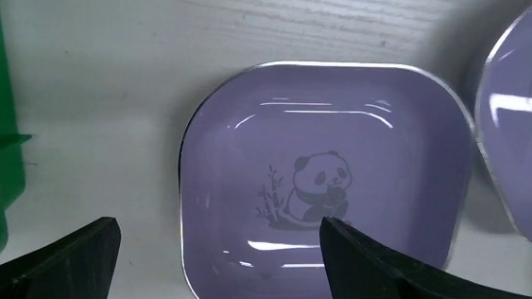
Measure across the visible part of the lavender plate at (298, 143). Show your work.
Real span ≈ 14.4 cm
Opposite edges: (180, 196), (463, 196)
Span in the image = 463 - 180 = 283 px
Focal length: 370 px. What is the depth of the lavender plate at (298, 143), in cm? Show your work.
Depth = focal length * real span / span in the image = 370 * 14.4 / 283 = 18.8 cm
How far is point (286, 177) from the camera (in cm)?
21.1
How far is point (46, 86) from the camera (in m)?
0.19
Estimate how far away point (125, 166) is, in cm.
20.6
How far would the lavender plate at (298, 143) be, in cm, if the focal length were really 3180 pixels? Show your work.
Depth = focal length * real span / span in the image = 3180 * 14.4 / 283 = 161.8 cm
